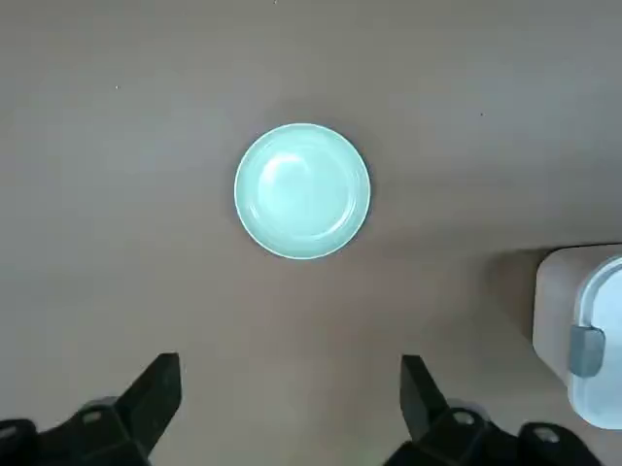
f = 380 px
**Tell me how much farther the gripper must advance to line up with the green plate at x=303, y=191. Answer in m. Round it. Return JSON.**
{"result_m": 0.42}

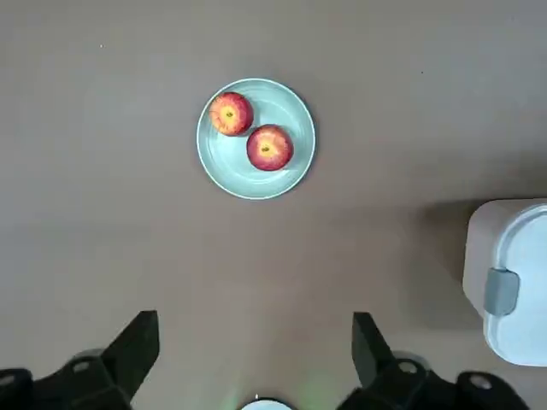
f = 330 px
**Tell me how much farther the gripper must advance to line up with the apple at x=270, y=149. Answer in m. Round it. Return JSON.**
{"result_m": 0.37}

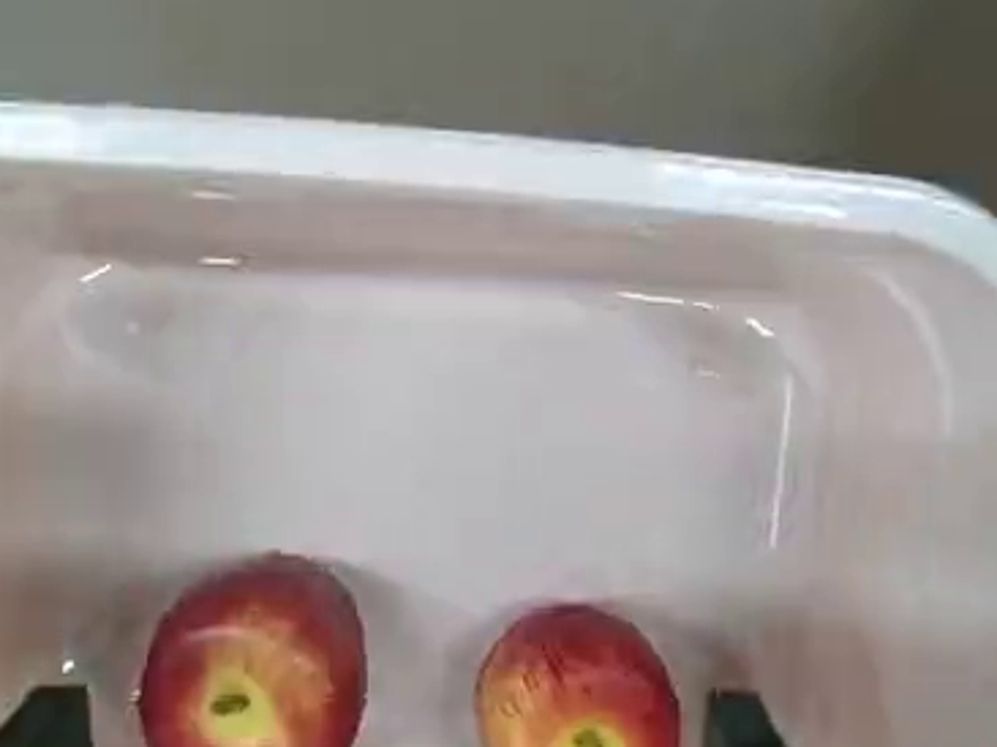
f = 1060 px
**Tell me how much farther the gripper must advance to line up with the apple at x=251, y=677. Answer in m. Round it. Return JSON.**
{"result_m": 0.16}

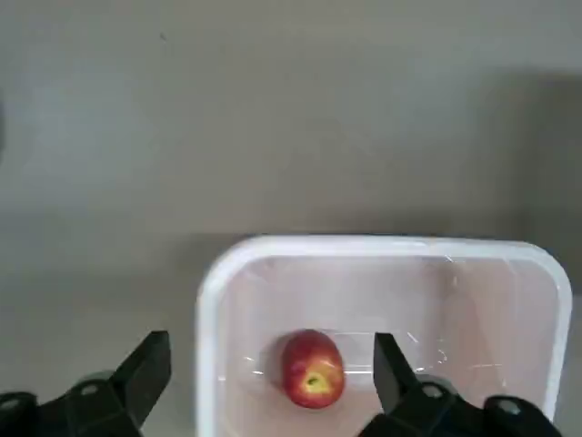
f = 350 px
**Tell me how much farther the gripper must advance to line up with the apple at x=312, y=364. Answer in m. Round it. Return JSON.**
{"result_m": 0.21}

